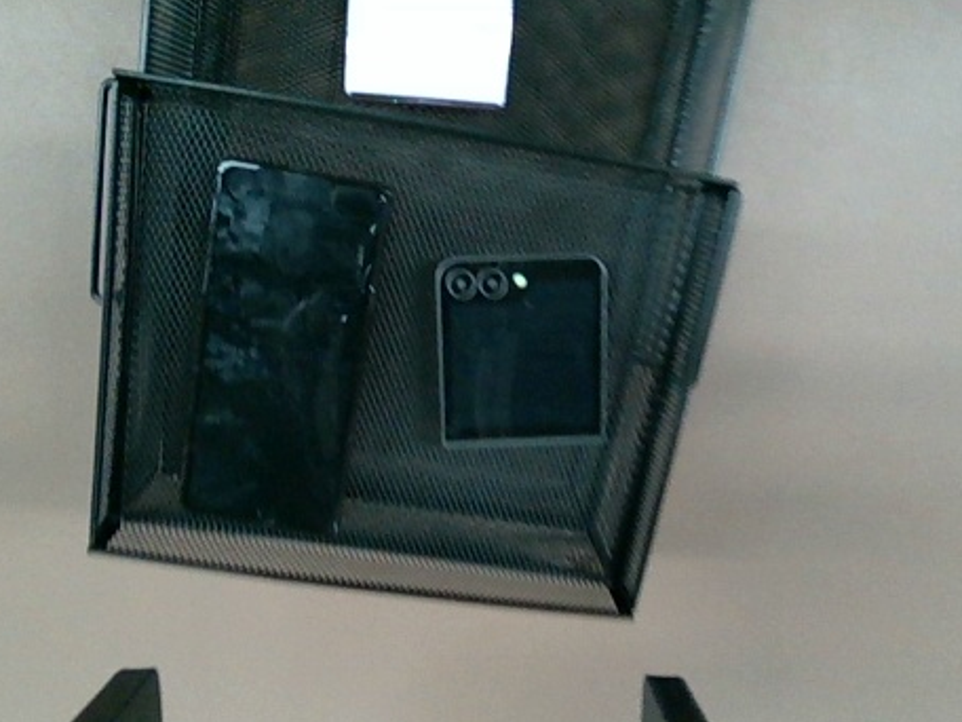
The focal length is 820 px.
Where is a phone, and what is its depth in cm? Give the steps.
Position in the image: (292, 235)
Edges: (246, 519), (306, 174)
Span in pixels = √((306 - 246)² + (519 - 174)²) = 350 px
Actual span ≈ 15.4 cm
Distance from the camera = focal length × actual span / span in pixels = 820 × 15.4 / 350 = 36.1 cm
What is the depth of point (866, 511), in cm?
53.4
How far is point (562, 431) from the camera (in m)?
0.360
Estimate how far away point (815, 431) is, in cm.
51.8
